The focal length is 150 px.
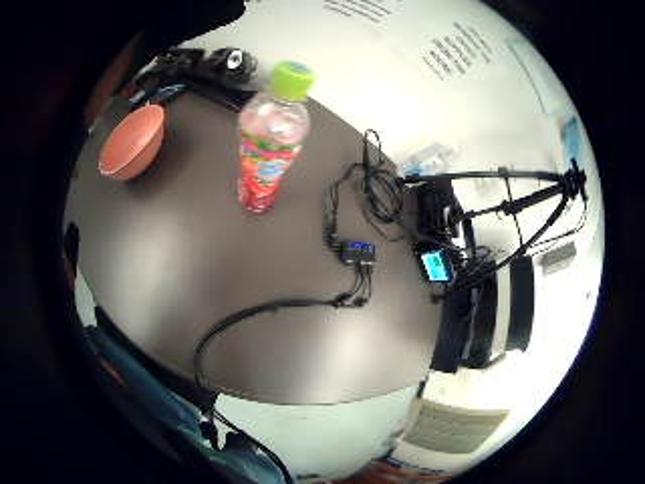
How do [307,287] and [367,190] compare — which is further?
[367,190]

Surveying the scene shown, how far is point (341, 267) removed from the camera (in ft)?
0.98

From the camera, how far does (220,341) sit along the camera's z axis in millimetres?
167

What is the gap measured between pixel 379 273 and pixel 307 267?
0.19m

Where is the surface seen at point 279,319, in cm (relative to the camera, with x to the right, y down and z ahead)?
(-7.9, 14.2, 22.1)

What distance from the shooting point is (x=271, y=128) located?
0.298ft

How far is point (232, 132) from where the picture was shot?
9.94 inches

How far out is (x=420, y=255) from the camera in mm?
441

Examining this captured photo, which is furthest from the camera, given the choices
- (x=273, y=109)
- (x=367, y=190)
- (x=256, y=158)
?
(x=367, y=190)

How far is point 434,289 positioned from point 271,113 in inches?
25.32

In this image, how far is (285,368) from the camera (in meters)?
0.20

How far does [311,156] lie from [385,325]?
447 mm

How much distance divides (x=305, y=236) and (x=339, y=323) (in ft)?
0.59

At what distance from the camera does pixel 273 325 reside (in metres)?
0.21

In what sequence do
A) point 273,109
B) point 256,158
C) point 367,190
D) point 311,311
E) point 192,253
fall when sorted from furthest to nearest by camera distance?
1. point 367,190
2. point 311,311
3. point 192,253
4. point 256,158
5. point 273,109

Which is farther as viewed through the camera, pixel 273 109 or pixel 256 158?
pixel 256 158

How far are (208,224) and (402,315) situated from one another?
1.582 ft

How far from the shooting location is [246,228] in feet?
0.76

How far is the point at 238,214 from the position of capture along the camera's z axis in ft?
0.76

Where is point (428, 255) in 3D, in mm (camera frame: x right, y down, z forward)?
(304, 66, 404)

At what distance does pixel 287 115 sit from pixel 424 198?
57.2 cm

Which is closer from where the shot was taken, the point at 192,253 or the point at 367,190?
the point at 192,253

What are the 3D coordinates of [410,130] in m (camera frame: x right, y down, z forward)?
(0.272, -0.339, 0.397)
